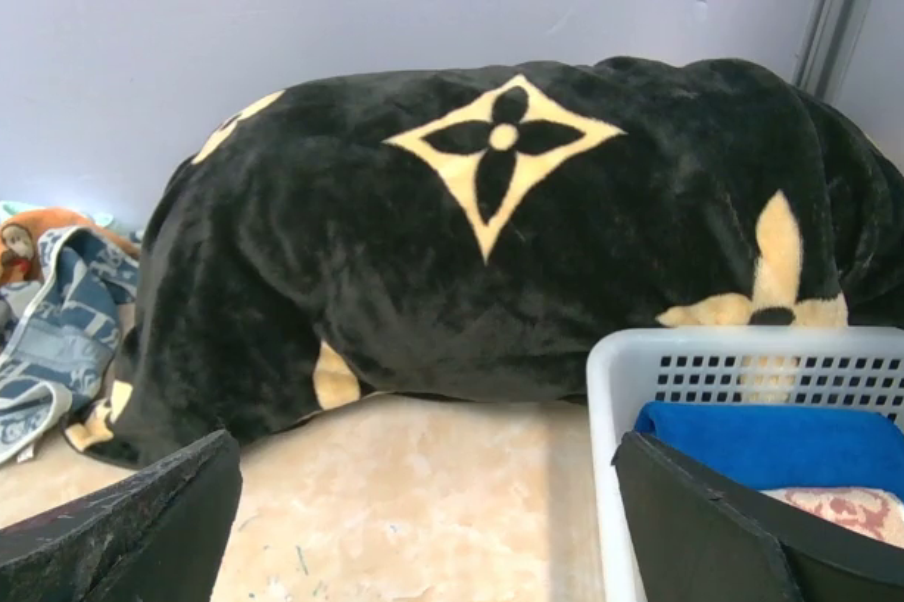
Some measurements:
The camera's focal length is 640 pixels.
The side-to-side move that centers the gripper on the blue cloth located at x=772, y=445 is 20.0 centimetres right.
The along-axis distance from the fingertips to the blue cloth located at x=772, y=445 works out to 12.6 centimetres.
